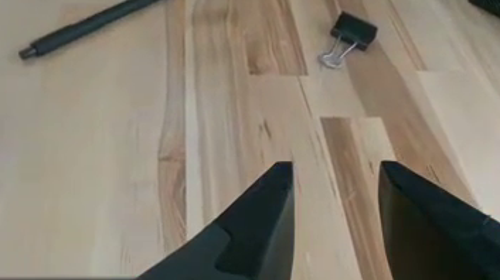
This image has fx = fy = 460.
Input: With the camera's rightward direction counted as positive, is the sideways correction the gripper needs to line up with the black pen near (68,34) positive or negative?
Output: Negative
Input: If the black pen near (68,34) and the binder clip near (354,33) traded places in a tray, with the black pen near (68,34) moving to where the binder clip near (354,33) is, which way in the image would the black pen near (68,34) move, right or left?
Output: Right
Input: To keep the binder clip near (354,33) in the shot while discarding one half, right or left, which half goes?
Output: Left
